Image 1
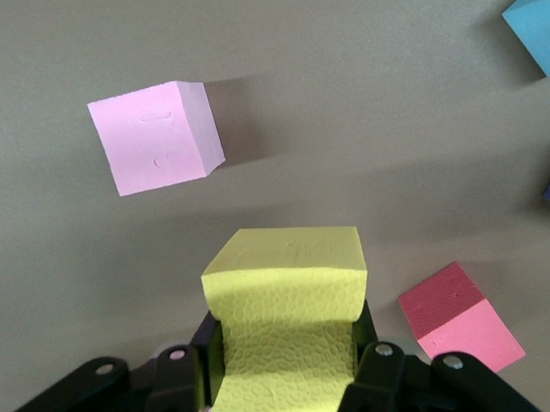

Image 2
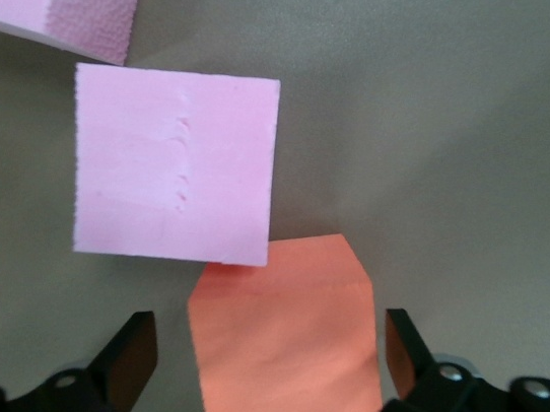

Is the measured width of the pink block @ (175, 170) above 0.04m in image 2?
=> Yep.
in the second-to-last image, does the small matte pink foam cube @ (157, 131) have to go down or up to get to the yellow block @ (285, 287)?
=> Down.
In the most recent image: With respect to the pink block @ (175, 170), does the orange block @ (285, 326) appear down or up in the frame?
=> Down.
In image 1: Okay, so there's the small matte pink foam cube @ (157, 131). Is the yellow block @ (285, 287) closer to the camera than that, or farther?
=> Closer.
